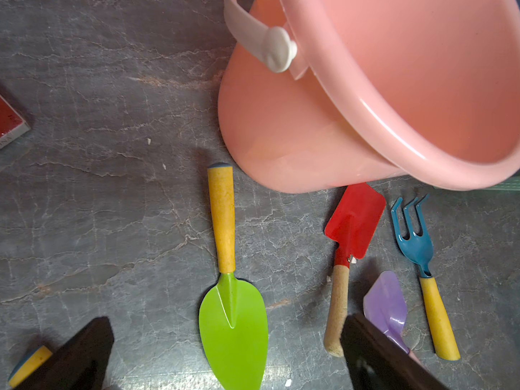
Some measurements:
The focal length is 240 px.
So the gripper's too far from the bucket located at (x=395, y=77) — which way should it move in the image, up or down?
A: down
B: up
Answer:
B
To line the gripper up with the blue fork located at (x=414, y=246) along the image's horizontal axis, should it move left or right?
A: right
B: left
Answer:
A
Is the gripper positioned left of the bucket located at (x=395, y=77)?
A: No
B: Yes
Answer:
B
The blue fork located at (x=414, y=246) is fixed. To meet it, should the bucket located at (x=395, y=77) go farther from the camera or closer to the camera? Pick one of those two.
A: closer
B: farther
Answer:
B
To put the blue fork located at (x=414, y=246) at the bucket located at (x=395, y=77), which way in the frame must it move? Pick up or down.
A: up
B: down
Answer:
A
